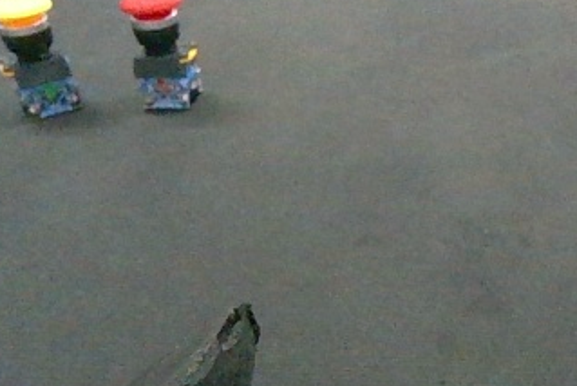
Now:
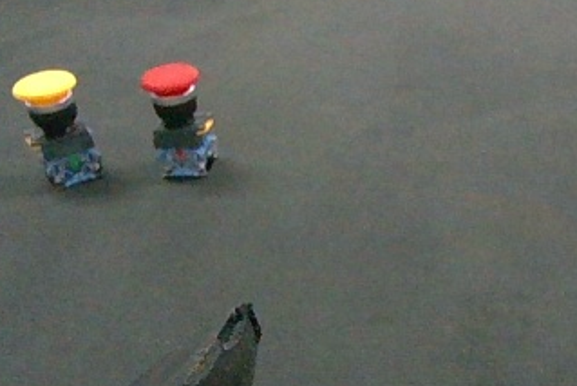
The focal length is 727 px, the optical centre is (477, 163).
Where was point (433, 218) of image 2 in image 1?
[427, 147]
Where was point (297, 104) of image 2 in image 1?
[287, 46]
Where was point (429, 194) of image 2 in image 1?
[423, 126]
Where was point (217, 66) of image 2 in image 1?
[205, 11]
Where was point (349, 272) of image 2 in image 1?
[338, 196]
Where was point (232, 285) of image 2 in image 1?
[213, 208]
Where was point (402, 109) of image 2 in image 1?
[396, 51]
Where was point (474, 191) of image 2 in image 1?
[471, 123]
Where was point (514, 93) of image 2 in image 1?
[513, 37]
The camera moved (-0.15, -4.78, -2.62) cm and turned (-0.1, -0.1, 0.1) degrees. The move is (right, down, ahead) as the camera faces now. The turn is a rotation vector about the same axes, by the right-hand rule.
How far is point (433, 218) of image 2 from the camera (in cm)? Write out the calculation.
In image 1: (427, 147)
Lens distortion: small
Without the rotation = (427, 147) rotated by (0.1, 0.1, -0.1) degrees = (428, 146)
Shift in y = 146 - 218 = -72 px
Pixels from centre = 146 - 163 = -17 px
Depth = (focal length * move down - pixels from centre * move ahead) / shift = (727 * (-4.78) - (-17) * (-2.62)) / (-72) = (-3475.06 - 44.54) / (-72) = -3519.6 / (-72) = 48.9 cm
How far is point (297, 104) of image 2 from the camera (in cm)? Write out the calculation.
In image 1: (287, 46)
Lens distortion: small
Without the rotation = (287, 46) rotated by (0.1, 0.1, -0.1) degrees = (288, 45)
Shift in y = 45 - 104 = -59 px
Pixels from centre = 45 - 163 = -118 px
Depth = (focal length * move down - pixels from centre * move ahead) / shift = (727 * (-4.78) - (-118) * (-2.62)) / (-59) = (-3475.06 - 309.16) / (-59) = -3784.22 / (-59) = 64.1 cm
